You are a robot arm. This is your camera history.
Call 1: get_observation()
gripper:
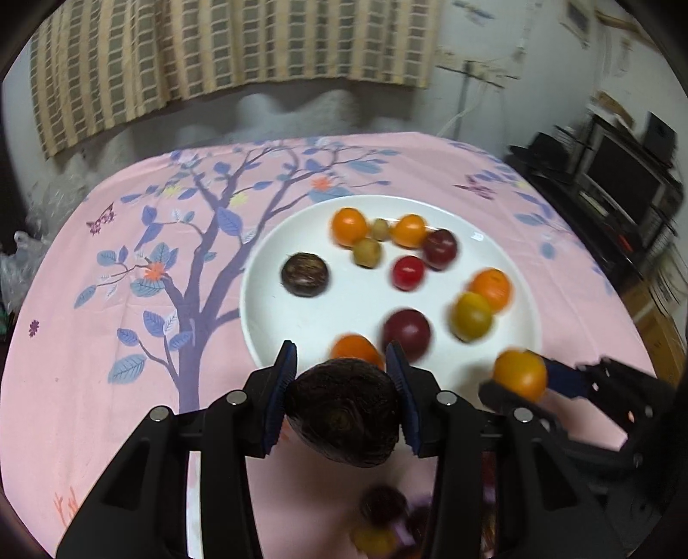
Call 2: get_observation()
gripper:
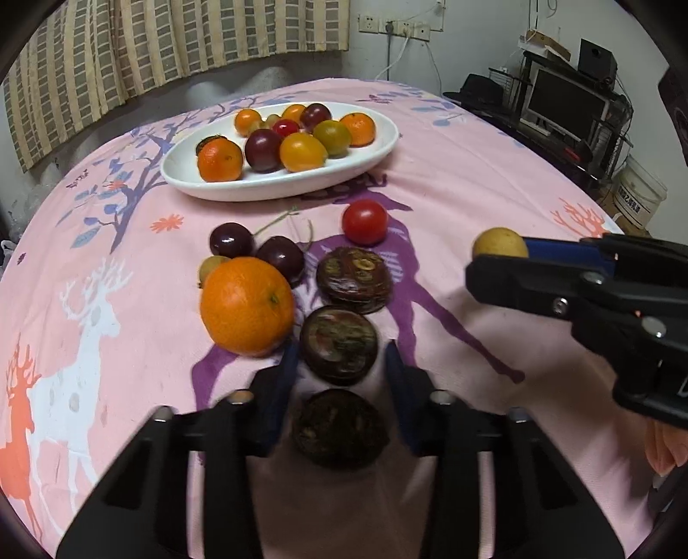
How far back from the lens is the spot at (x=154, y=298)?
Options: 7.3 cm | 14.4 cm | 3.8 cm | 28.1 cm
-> 14.4 cm
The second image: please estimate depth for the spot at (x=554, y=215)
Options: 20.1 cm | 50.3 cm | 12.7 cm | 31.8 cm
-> 20.1 cm
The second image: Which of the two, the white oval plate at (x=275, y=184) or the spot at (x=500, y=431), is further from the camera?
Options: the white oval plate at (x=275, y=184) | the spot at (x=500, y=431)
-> the white oval plate at (x=275, y=184)
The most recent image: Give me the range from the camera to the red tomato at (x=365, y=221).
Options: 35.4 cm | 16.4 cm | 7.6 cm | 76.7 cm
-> 16.4 cm
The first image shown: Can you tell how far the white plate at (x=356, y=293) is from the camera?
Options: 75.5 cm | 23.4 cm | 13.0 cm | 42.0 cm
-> 23.4 cm
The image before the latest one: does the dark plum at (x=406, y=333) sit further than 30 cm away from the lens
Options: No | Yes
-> No
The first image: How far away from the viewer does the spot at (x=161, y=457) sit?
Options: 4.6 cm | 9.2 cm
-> 4.6 cm
